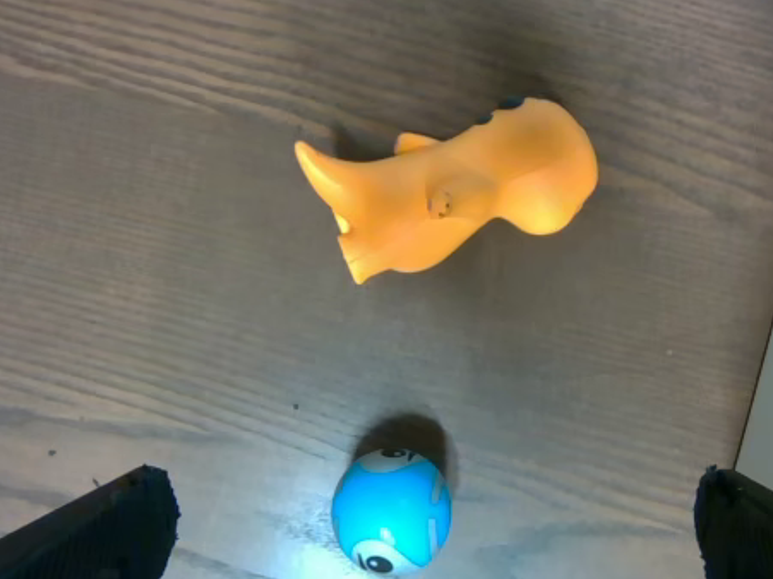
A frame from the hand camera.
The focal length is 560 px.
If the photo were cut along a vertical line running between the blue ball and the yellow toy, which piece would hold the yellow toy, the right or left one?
right
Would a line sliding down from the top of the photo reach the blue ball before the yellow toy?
no
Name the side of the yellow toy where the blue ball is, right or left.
left
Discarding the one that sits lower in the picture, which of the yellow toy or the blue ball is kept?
the yellow toy
